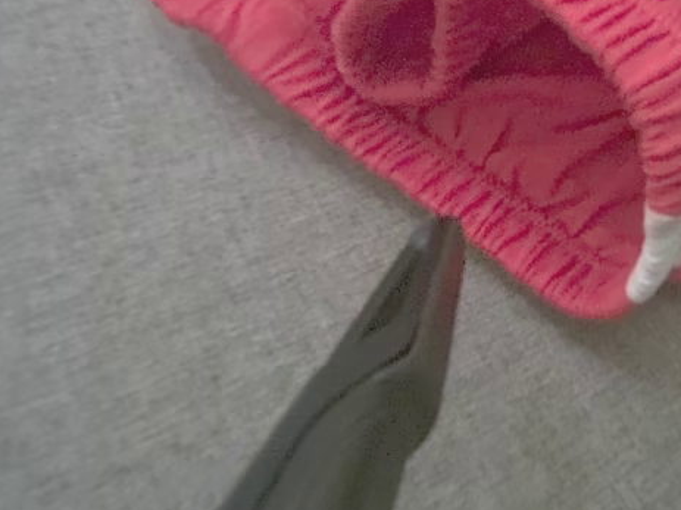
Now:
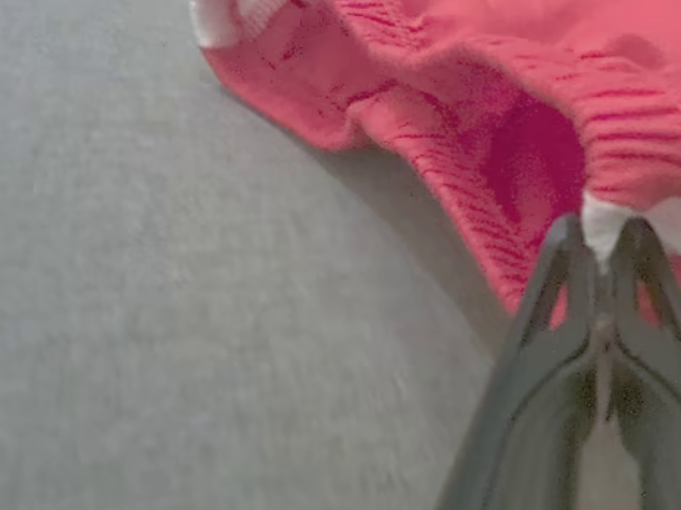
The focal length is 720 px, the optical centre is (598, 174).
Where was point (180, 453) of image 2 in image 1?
out of view
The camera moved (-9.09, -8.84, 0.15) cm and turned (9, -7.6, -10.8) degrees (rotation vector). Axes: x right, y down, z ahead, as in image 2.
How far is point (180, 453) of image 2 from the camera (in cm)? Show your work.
Match in image 1: out of view, so can't triangulate
Estimated depth ≈ 13.5 cm
